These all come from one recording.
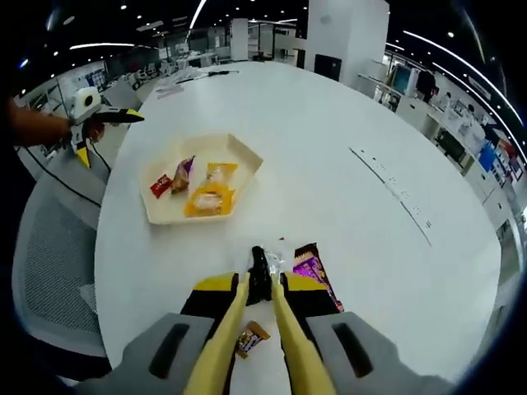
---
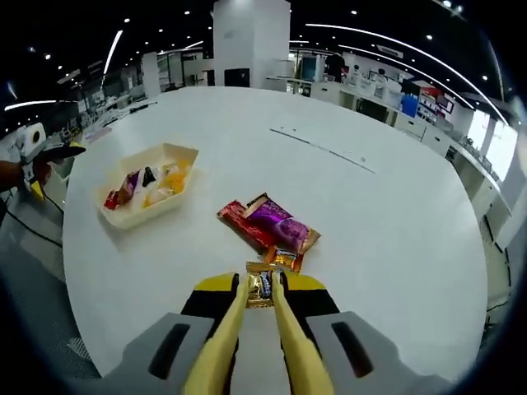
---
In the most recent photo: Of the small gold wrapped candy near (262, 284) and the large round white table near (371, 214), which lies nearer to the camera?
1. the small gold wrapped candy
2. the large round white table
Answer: 1
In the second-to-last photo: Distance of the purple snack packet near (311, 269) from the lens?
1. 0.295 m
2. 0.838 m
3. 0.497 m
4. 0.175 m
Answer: 4
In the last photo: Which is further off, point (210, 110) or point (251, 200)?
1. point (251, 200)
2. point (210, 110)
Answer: 2
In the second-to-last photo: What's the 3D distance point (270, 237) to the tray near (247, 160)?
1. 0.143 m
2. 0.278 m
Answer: 1
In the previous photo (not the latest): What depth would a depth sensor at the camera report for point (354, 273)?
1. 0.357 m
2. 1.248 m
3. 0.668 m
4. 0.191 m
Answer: 4
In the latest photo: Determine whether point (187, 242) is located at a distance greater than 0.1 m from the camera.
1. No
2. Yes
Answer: 2
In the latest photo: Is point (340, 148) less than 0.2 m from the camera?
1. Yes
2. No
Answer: 2
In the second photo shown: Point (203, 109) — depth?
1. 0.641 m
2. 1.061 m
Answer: 1
